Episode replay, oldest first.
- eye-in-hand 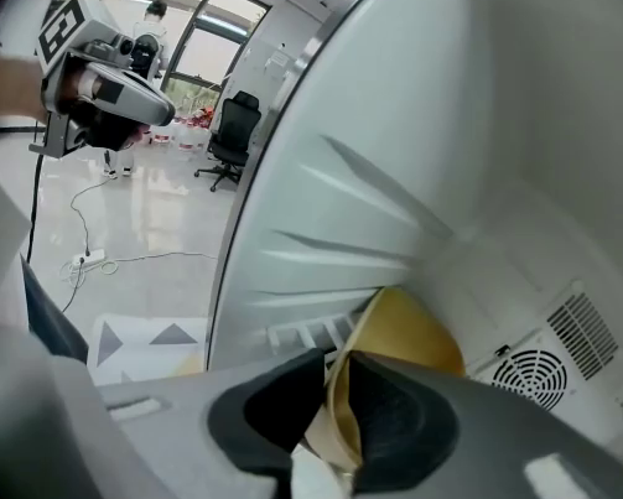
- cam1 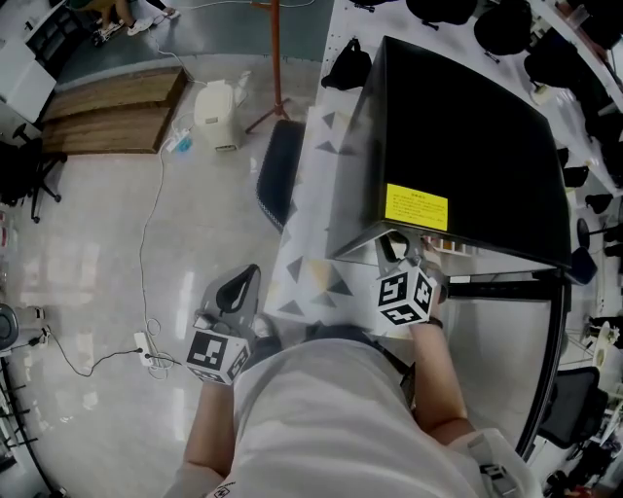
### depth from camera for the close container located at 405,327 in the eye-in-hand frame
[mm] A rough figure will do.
162

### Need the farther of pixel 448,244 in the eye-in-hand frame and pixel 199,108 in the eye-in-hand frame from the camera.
pixel 199,108 in the eye-in-hand frame

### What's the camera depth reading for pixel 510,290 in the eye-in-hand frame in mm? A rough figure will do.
120

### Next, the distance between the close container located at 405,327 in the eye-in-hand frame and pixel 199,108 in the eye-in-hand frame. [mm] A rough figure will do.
3639

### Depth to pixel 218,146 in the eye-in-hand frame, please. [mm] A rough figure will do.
1985

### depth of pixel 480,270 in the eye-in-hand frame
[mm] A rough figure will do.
146

